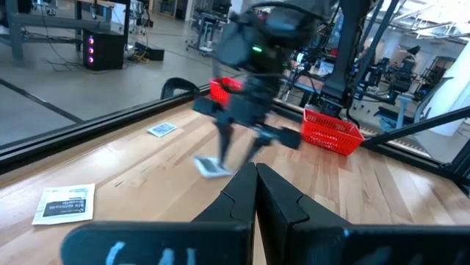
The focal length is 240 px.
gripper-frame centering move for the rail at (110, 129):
23.7 cm to the left and 8.1 cm down
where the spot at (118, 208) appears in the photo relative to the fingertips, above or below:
below
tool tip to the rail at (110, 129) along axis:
30.3 cm
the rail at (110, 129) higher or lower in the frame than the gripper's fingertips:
higher
